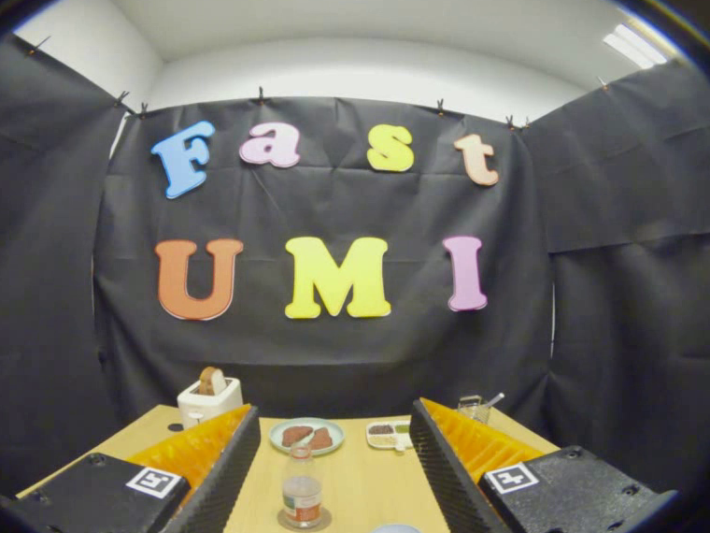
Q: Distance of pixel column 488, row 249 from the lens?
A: 1.118 m
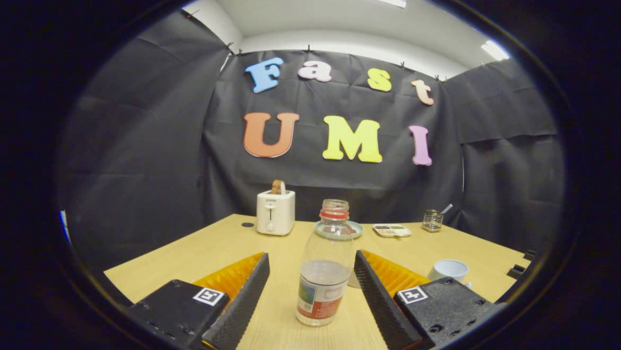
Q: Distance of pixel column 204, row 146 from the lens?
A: 0.897 m
